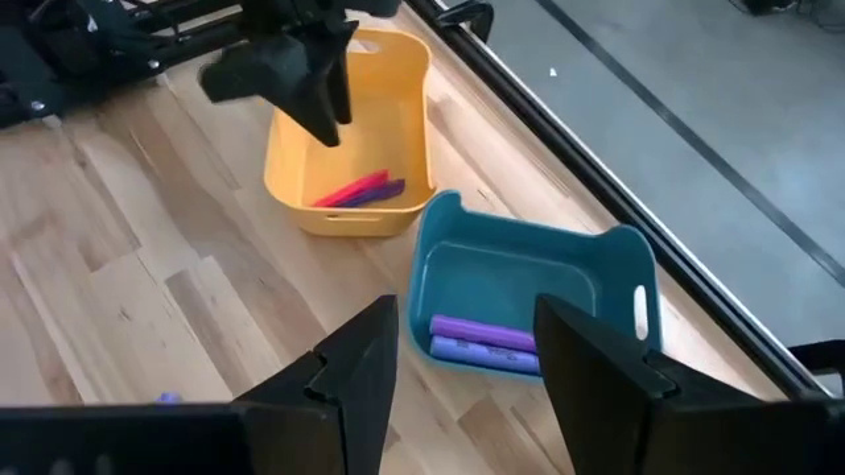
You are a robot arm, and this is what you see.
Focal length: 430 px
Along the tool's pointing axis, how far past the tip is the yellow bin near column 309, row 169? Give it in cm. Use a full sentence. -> Only counting the approach direction, the yellow bin near column 309, row 169 is forward of the fingertip plane by 33.8 cm.
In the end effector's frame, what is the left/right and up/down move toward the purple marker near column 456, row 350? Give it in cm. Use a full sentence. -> To line the gripper up with the purple marker near column 456, row 350 in its own frame, it should move 1.1 cm right and 16.4 cm down.
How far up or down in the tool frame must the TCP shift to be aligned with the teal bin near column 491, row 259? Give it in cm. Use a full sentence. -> The gripper's vertical error to the teal bin near column 491, row 259, expressed in its own frame, is 11.2 cm down.
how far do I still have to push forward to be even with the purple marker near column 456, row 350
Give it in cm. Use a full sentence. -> Along the gripper's pointing direction, the purple marker near column 456, row 350 lies ahead of the fingertips by 21.7 cm.
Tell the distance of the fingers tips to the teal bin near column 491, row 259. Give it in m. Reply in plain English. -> Straight-line range from the fingertips to the teal bin near column 491, row 259: 0.320 m.
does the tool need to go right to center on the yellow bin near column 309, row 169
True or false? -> False.
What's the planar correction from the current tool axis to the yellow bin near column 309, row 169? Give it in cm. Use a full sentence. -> Aligning the claw with the yellow bin near column 309, row 169 in the tool frame takes 13.5 cm left and 3.1 cm down.
